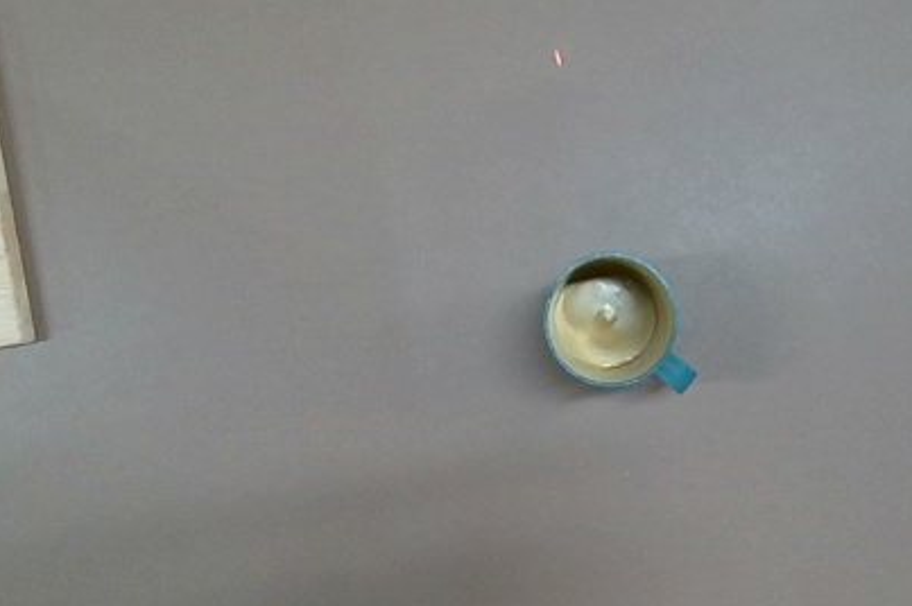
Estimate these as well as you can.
Is the breadth of the cup seen at <612, 317> smaller than 200 mm? -> yes
Could you estimate how far the cup seen at <612, 317> is from the camera? -> 636 mm
